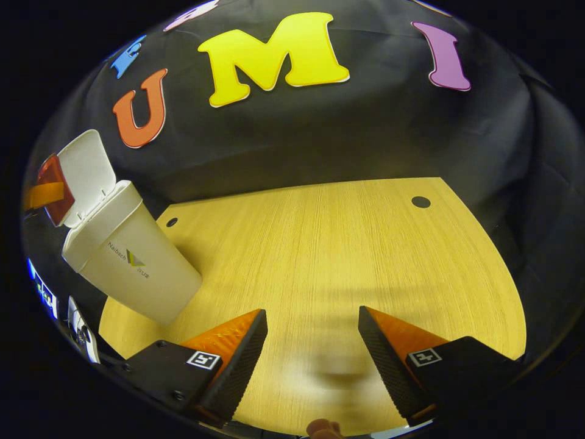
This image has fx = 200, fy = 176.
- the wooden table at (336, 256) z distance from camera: 403 millimetres
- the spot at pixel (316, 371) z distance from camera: 219 millimetres
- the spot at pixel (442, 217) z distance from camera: 405 millimetres
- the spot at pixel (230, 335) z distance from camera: 103 millimetres
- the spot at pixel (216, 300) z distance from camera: 367 millimetres
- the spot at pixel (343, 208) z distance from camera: 516 millimetres
